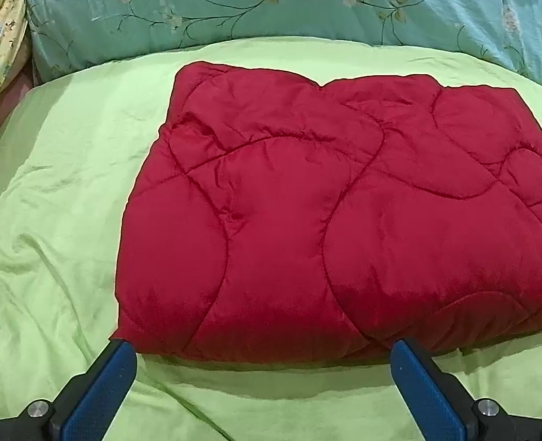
100 mm — is point x=360, y=409 closer than that to the camera? Return a boolean.
False
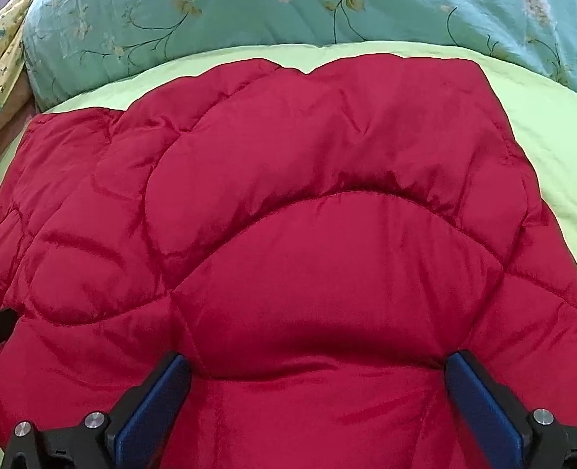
320 mm — is point x=122, y=142 closer than that to the camera? Return a boolean.
True
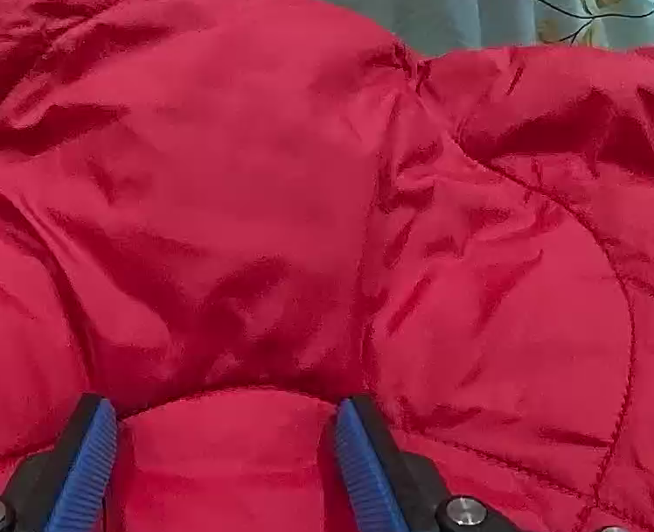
54 mm — is point x=19, y=218 closer than that to the camera? Return a boolean.
False
